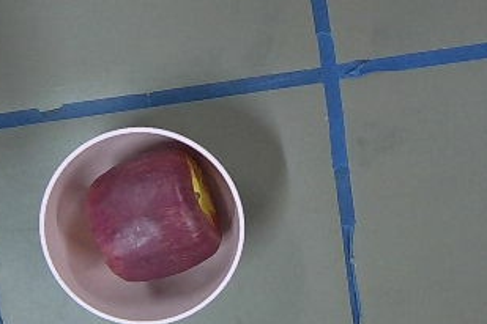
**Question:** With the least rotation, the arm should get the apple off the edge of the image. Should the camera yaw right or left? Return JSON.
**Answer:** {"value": "right"}

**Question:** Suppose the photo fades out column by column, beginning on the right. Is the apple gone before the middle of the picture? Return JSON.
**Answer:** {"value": "no"}

